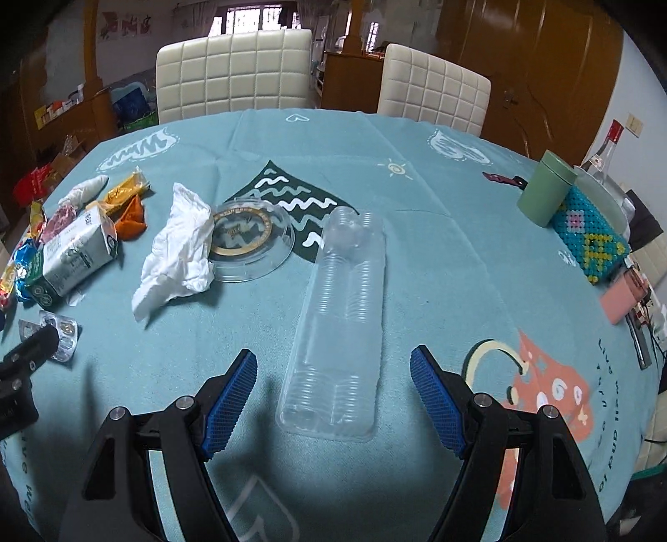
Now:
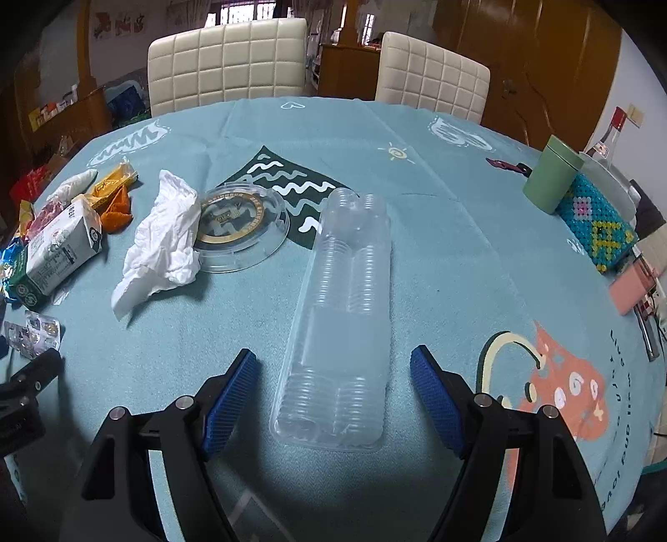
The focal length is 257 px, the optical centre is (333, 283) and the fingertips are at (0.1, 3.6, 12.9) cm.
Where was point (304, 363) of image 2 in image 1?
[307, 362]
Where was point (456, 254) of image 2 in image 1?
[447, 267]
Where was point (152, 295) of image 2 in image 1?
[170, 300]
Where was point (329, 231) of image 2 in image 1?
[330, 247]
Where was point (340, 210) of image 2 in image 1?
[340, 228]
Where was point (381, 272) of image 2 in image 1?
[375, 285]
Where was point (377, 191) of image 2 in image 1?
[375, 207]
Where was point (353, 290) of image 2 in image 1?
[350, 301]
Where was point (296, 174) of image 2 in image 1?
[300, 189]
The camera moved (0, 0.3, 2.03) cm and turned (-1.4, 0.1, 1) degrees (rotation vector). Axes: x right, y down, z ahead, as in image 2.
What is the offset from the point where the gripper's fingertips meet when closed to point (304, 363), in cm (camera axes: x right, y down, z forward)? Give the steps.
In image 1: (307, 362)
Lens distortion: small
Corrected for the turn = (307, 362) rotated by (1.4, -0.1, -1) degrees = (308, 356)
Shift in y = 356 - 363 = -7 px, too small to triangulate
Depth by eye ≈ 10.7 cm
Right of the camera ≈ -1.2 cm
Down from the camera ≈ 3.5 cm
Offset = (right, down, depth) - fingertips = (-1.2, 3.5, 10.7) - (0.1, 3.6, 12.9) = (-1.3, -0.1, -2.2) cm
Between the fingers? yes
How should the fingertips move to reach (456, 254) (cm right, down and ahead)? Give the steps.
In image 1: (447, 267)
Lens distortion: too large to triangulate
Depth by eye ≈ 18.9 cm
Right of the camera ≈ 9.9 cm
Down from the camera ≈ -2.3 cm
Offset = (right, down, depth) - fingertips = (9.9, -2.3, 18.9) - (0.1, 3.6, 12.9) = (9.8, -5.9, 6.0) cm
Between the fingers? no
